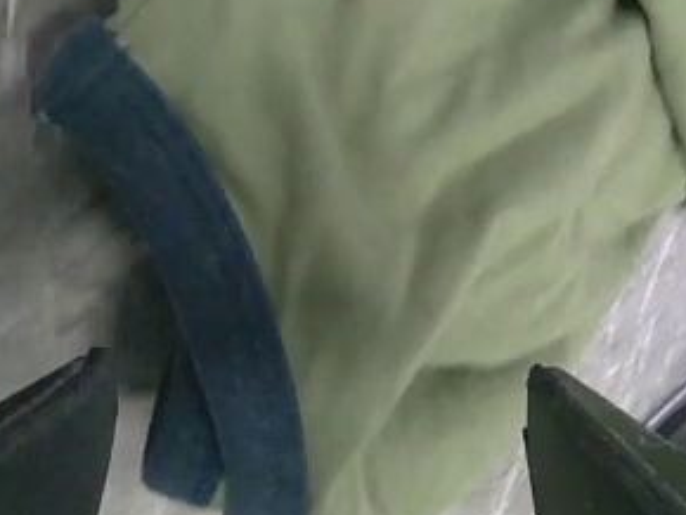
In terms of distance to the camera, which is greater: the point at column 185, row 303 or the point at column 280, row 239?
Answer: The point at column 280, row 239
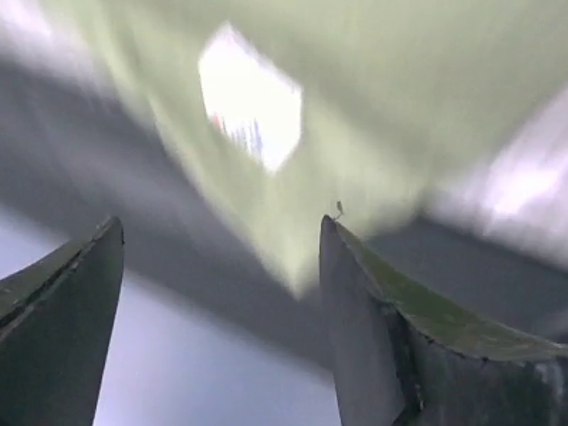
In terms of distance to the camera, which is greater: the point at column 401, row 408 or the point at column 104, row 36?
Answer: The point at column 104, row 36
